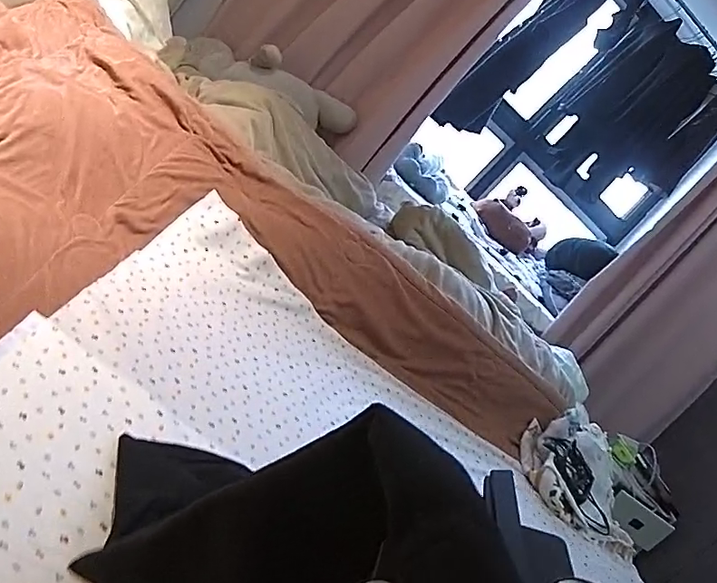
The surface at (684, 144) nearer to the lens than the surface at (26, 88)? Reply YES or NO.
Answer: NO
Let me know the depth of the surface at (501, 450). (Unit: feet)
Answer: 3.8
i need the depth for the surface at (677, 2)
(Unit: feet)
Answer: 6.5
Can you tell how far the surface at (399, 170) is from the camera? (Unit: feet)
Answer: 6.9
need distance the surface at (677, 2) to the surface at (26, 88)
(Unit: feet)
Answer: 8.2
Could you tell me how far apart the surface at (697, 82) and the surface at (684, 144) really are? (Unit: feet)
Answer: 1.0
